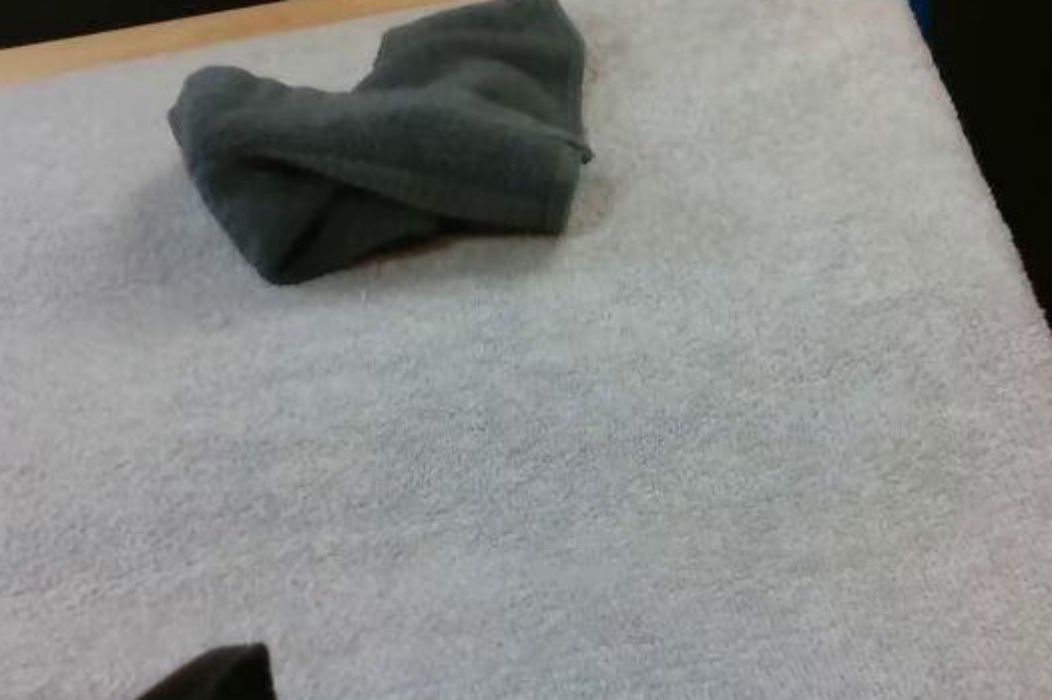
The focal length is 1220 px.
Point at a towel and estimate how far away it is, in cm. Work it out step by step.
Location: (456, 137)
Opposite edges: (201, 193), (582, 103)
Span in the image = √((582 − 201)² + (193 − 103)²) = 391 px
Actual span ≈ 17.0 cm
Depth = focal length × actual span ÷ span in the image = 1220 × 17.0 ÷ 391 = 53.0 cm
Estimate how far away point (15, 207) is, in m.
0.590
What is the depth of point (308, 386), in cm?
47.7
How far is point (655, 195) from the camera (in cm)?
52.7
